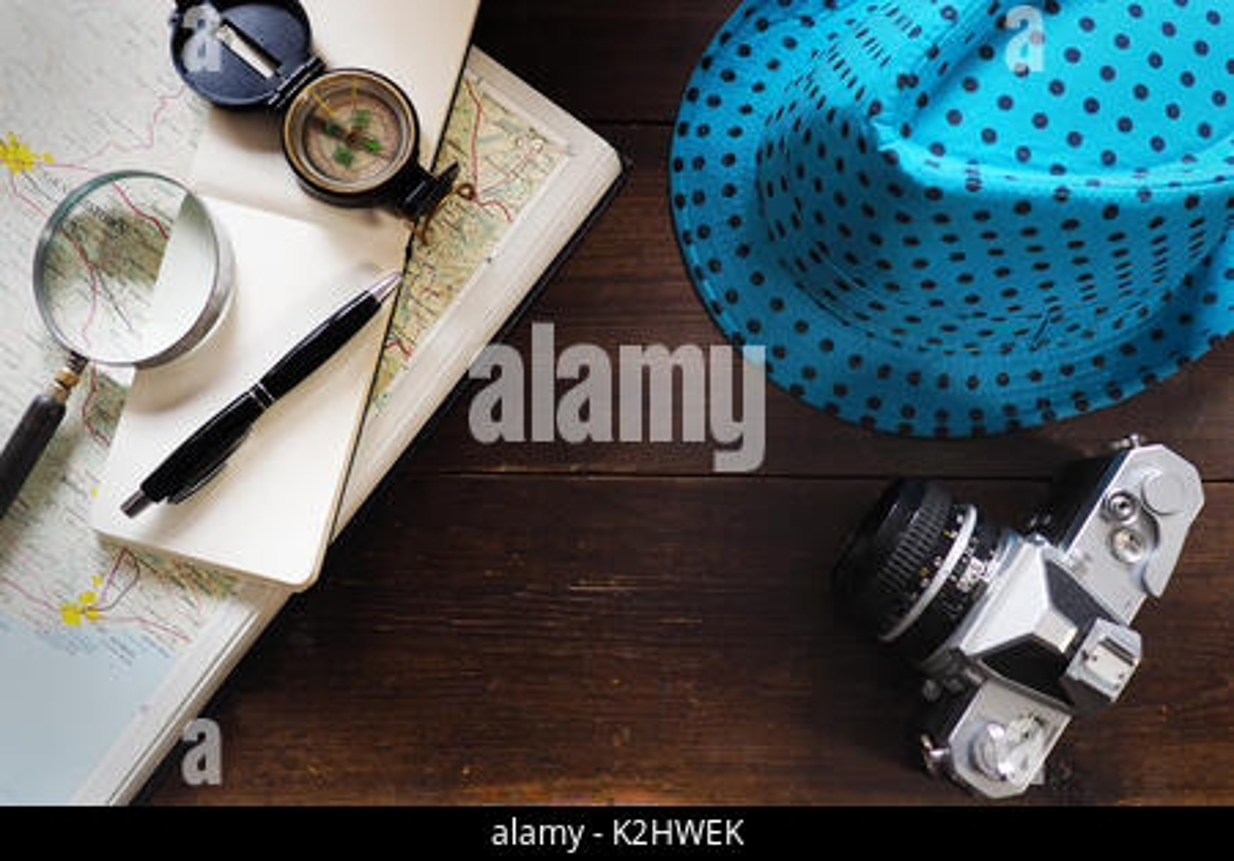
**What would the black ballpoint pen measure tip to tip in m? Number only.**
0.134

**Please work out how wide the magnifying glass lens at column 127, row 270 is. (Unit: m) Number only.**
0.075

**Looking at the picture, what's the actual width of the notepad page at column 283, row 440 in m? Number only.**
0.083

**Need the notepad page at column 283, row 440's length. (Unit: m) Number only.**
0.134

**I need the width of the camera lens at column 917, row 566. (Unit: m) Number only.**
0.060

